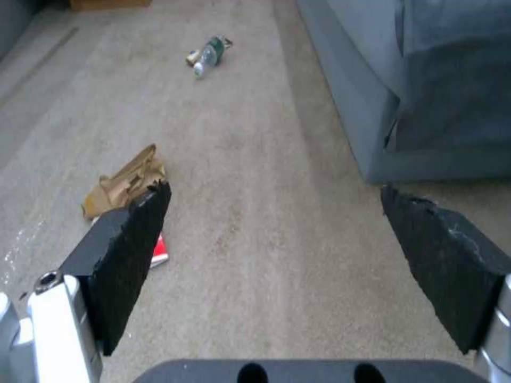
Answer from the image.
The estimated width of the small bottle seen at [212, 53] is 6.5cm.
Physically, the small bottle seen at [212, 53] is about 15.5cm in length.
